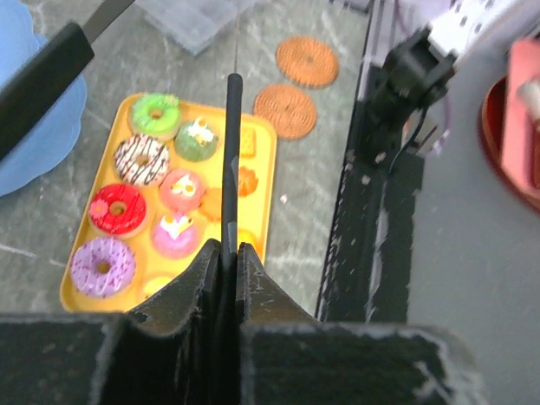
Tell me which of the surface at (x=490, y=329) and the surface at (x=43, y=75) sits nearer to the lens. The surface at (x=43, y=75)
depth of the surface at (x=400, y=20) 72.9 cm
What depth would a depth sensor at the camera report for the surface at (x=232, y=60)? 59.3 cm
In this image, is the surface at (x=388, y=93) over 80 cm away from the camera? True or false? False
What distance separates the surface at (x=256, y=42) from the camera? 62.1 cm
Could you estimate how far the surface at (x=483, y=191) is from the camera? 60.6 cm
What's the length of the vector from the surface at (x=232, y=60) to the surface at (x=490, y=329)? 53.5 cm
